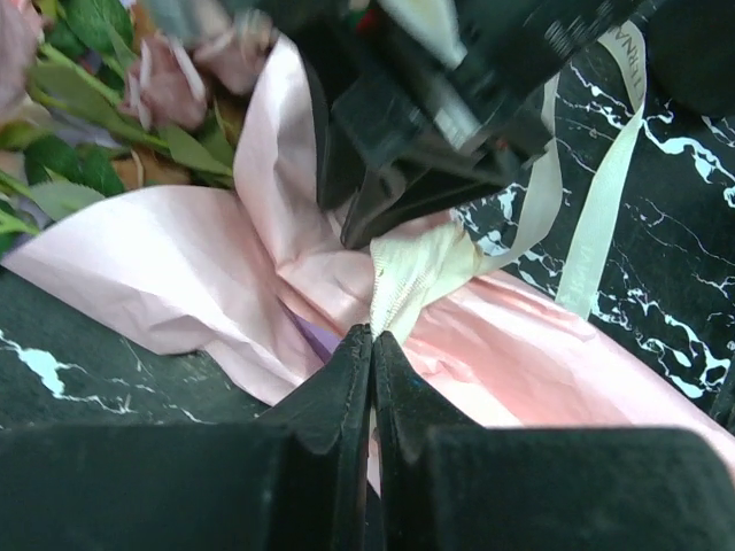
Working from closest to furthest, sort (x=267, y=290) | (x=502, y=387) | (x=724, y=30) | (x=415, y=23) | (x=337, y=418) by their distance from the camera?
(x=337, y=418)
(x=415, y=23)
(x=267, y=290)
(x=502, y=387)
(x=724, y=30)

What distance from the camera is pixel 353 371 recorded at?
106 millimetres

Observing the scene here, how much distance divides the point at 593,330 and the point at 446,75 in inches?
6.54

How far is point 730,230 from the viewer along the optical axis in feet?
1.129

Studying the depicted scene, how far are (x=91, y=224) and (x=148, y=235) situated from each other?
0.066ft

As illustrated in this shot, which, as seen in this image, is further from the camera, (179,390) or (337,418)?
(179,390)

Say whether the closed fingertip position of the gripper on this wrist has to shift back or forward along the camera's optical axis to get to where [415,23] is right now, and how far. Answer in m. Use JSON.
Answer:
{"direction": "back", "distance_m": 0.037}

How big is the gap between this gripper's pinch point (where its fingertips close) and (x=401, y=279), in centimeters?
5.3

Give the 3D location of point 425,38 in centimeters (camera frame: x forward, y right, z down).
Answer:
(11.3, 1.3, -5.4)

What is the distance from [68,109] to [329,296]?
0.131 metres

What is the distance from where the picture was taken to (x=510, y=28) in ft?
0.406

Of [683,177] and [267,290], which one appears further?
[683,177]

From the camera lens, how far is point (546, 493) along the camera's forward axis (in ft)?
0.101

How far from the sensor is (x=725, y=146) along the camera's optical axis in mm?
356

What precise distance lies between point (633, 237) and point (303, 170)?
0.239m

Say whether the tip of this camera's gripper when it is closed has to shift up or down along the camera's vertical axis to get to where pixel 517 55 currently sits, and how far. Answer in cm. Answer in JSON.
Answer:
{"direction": "up", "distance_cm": 7.7}

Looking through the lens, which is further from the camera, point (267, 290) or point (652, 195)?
point (652, 195)

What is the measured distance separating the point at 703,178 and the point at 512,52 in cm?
29.8

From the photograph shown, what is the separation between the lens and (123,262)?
18.7 cm

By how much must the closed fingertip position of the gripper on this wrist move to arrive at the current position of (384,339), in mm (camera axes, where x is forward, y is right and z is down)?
(-17, 3, -2)

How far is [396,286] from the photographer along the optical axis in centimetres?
19.5

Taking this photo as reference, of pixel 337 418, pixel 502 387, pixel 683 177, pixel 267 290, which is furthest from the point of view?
pixel 683 177

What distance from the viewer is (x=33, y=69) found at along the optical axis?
0.617 ft

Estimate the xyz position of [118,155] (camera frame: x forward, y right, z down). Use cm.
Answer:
(22.4, -11.1, -5.4)

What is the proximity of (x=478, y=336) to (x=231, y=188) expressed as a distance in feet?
0.438

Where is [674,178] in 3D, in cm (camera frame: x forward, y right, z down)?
(34.1, 21.6, -6.8)

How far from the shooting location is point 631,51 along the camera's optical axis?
13.32 inches
